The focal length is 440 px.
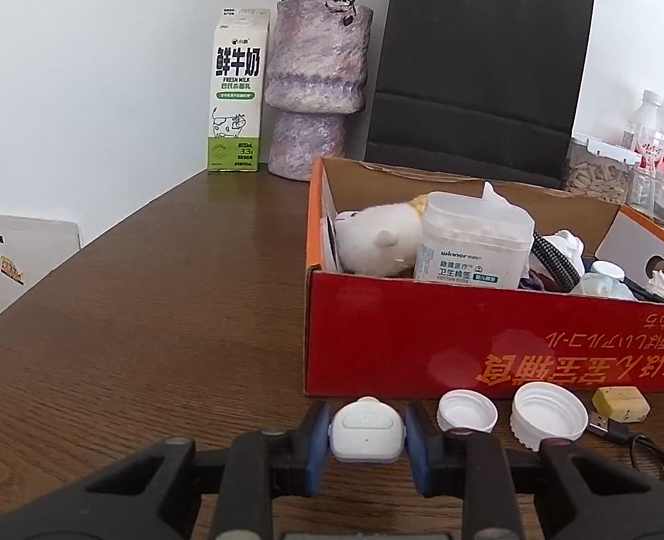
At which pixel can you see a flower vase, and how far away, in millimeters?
(316, 86), 512 millimeters

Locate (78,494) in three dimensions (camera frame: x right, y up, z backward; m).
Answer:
(-0.047, -0.039, -0.063)

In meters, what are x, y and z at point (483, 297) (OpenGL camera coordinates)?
(0.067, -0.012, -0.187)

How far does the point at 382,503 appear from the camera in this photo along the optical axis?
16.2 cm

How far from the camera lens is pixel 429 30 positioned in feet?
1.56

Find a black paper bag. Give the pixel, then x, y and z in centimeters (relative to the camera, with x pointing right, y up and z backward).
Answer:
(478,67), at (17.5, 25.3, -48.2)

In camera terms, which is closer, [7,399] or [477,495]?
[477,495]

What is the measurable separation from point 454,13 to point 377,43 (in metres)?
0.13

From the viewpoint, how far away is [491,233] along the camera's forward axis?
24.0 cm

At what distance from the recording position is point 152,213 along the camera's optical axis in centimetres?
44.0

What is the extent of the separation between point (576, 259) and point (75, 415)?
328 millimetres

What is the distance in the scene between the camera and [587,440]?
0.634 feet

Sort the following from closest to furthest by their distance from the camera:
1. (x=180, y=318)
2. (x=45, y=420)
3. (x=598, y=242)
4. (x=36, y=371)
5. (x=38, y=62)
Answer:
1. (x=45, y=420)
2. (x=36, y=371)
3. (x=180, y=318)
4. (x=598, y=242)
5. (x=38, y=62)

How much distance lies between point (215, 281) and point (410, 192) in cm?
19.4

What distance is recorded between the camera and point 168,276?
0.32 metres

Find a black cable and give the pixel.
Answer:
(649, 448)

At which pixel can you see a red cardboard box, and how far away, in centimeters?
(520, 345), 20.1 centimeters

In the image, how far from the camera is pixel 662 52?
1.614 ft

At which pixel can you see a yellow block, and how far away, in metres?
[619, 401], 0.205 metres

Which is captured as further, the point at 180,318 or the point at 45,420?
the point at 180,318

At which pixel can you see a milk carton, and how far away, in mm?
(236,90), 555 mm

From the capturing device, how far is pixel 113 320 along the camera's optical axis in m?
0.26

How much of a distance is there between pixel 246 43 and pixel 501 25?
1.073 ft
